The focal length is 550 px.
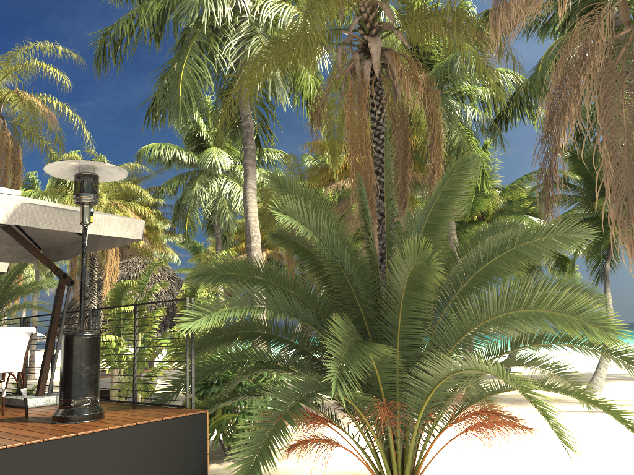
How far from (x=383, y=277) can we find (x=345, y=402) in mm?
2996

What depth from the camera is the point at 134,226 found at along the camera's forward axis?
18.8ft

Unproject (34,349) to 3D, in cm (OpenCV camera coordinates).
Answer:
(-2134, 923, 4145)

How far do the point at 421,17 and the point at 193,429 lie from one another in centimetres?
743

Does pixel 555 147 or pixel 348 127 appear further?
pixel 348 127

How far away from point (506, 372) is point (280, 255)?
31784mm

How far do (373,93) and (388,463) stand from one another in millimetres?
5775

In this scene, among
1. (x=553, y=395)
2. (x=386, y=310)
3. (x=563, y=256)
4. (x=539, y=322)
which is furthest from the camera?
(x=563, y=256)

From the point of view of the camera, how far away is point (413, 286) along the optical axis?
205 inches

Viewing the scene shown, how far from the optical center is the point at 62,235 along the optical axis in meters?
6.68

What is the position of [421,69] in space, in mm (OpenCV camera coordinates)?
(1683, -2543, 8857)

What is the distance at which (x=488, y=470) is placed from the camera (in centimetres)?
919

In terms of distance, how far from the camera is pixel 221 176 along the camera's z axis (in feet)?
106

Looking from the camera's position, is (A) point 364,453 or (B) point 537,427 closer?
(A) point 364,453

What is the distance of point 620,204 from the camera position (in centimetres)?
555

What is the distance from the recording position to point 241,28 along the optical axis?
14243 mm

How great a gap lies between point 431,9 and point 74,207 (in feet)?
20.5

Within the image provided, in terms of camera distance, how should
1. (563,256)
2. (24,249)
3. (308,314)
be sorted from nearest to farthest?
(308,314)
(24,249)
(563,256)

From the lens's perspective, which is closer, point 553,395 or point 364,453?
point 364,453

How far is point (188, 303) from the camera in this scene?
510 centimetres

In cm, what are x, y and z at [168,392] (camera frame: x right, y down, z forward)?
(-138, 154, 512)

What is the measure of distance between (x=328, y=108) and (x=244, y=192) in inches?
128

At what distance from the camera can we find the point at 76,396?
14.5ft
